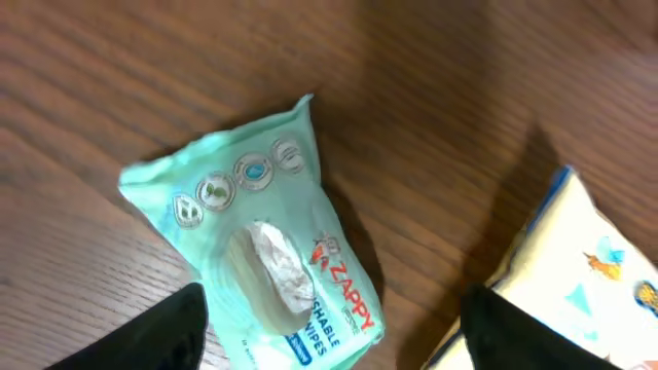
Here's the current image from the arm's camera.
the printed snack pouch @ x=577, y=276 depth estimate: 13.8 centimeters
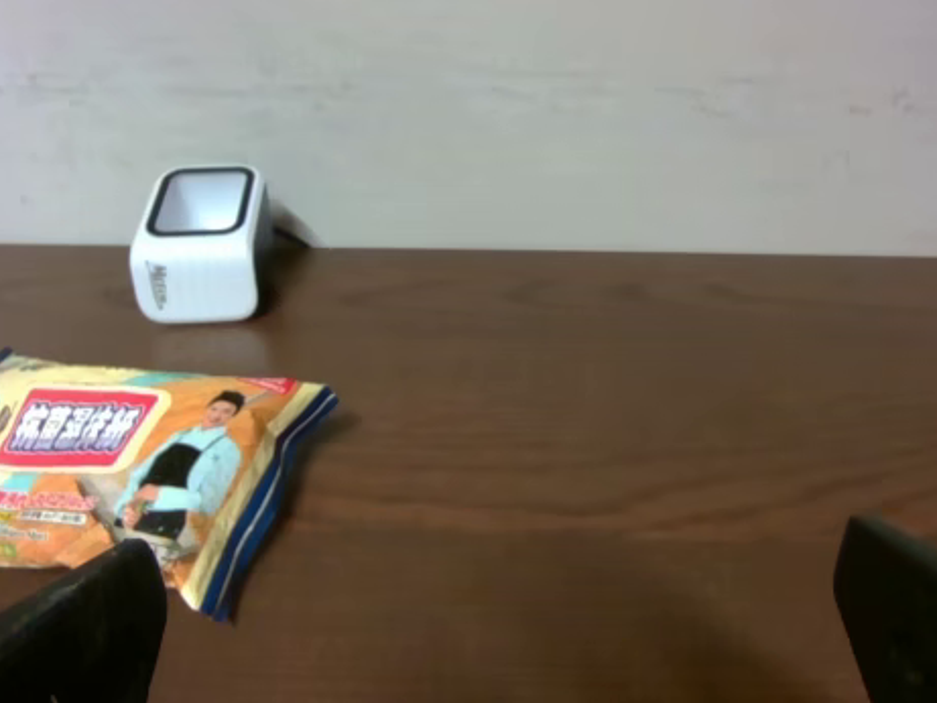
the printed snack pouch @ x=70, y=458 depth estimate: 30.8 centimeters
